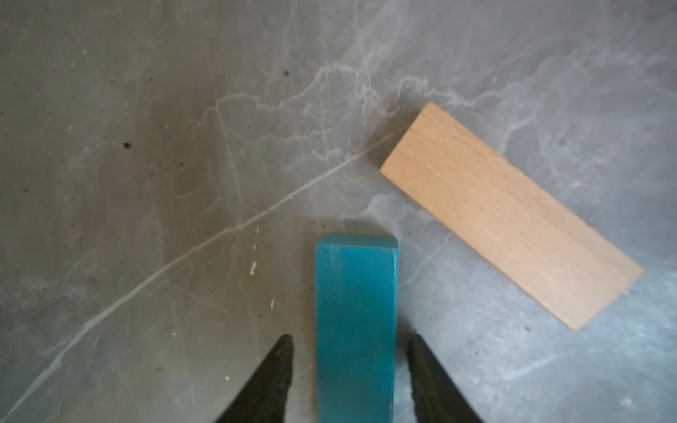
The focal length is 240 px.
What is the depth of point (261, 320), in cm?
11.2
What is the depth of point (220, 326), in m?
0.12
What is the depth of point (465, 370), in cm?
9.6
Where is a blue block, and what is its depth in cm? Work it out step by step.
Location: (355, 262)
Opposite edges: (316, 328), (395, 328)
Size in the image = 395 - 316 = 79 px
True size ≈ 2.9 cm
Depth = focal length · true size / size in the image = 240 · 2.9 / 79 = 8.8 cm
